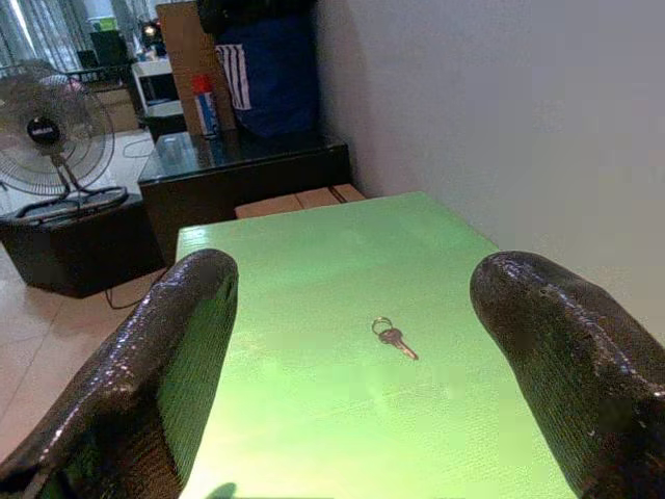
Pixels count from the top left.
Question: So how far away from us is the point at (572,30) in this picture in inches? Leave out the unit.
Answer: 15.6

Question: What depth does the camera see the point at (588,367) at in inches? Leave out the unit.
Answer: 2.6

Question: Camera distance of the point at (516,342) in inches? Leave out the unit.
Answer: 3.4

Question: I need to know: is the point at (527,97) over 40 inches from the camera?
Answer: No

